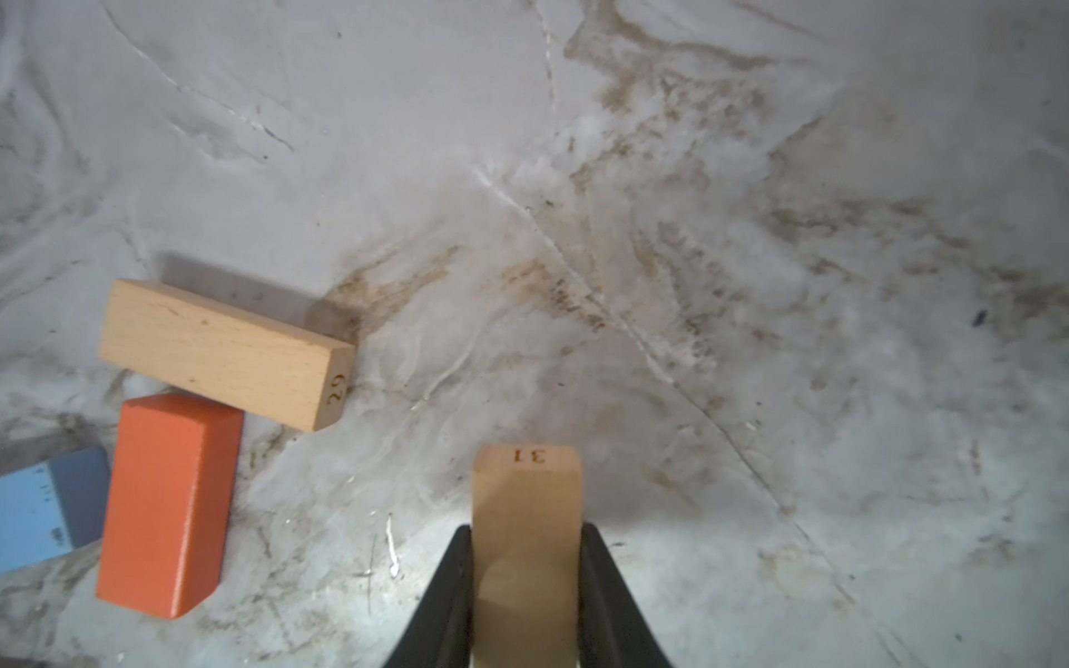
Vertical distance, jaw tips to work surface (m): 0.026
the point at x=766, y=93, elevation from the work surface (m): 0.000
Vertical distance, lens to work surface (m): 0.118
